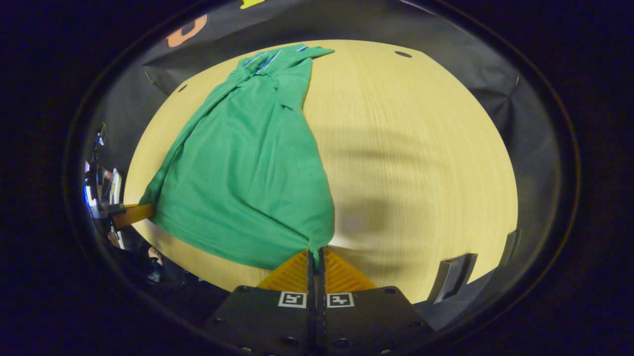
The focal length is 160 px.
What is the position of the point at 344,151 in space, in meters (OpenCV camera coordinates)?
(0.030, -0.039, 0.172)

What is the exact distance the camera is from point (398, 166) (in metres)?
0.16

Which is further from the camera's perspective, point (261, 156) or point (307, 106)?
point (307, 106)

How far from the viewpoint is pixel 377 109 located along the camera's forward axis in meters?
0.19

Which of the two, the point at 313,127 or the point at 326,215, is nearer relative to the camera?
the point at 326,215

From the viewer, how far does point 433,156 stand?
0.16 meters

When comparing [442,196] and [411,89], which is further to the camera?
[411,89]

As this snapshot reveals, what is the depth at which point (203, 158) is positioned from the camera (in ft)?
0.61

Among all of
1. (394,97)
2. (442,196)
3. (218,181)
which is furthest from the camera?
(394,97)

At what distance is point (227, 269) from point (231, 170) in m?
0.14

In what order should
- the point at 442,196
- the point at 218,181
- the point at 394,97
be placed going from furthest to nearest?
1. the point at 394,97
2. the point at 218,181
3. the point at 442,196

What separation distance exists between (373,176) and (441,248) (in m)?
0.13

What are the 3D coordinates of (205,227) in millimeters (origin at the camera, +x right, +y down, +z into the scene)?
(-140, 64, 154)

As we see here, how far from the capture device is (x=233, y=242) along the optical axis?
0.15 m

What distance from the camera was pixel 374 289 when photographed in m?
0.06

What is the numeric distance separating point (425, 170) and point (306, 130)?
0.497ft

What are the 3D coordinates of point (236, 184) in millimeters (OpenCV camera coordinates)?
(-94, 3, 167)

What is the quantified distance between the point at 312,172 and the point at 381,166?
0.07 metres

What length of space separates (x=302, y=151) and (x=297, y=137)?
0.02 m

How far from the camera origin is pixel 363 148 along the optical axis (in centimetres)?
17.0

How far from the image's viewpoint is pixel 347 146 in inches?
6.84

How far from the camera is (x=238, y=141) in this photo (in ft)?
0.61

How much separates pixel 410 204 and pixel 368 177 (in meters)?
0.06
